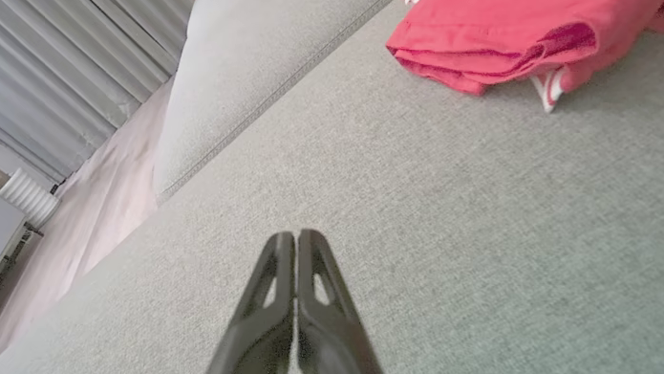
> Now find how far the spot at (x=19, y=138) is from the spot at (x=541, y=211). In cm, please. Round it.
430 cm
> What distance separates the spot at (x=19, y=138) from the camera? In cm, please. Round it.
359 cm
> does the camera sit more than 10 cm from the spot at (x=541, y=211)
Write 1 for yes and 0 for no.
1
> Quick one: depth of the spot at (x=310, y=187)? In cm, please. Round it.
28 cm
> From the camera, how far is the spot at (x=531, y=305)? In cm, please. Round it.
16 cm
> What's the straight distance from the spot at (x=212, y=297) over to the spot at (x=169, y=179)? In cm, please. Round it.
44 cm
